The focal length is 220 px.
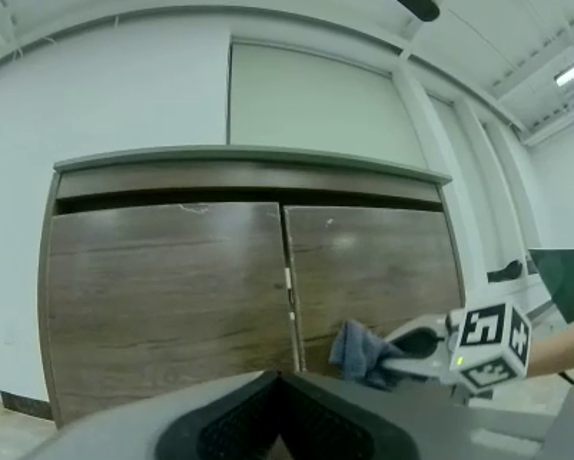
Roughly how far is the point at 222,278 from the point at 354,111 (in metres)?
1.645

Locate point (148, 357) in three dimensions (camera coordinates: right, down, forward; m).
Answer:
(-0.174, 0.155, 0.208)

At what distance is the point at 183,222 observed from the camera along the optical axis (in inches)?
10.91

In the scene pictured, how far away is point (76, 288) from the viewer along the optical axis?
0.677 ft

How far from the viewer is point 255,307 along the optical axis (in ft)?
0.875

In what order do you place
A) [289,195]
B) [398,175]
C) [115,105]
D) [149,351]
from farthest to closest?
1. [115,105]
2. [398,175]
3. [289,195]
4. [149,351]

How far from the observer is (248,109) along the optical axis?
1.295m

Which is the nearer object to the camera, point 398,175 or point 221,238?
point 221,238

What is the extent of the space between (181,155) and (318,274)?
0.871 ft

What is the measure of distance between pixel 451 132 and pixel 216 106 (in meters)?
2.097

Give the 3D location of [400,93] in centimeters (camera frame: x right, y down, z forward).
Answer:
(100.3, -123.8, 172.2)

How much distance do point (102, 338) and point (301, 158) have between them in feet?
1.272

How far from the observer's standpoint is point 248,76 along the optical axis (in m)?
1.383

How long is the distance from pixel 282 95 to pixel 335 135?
0.448 m

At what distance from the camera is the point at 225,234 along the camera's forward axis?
287 mm

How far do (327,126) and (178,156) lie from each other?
1.298 meters

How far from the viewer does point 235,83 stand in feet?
4.400

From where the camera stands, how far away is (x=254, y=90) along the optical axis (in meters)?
1.352

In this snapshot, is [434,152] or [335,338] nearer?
[335,338]

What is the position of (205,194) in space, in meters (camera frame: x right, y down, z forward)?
(-0.116, -0.054, 0.301)

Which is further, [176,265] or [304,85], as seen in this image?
[304,85]

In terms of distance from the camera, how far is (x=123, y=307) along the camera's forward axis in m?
0.220

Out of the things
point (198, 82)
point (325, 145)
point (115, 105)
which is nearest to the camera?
point (115, 105)
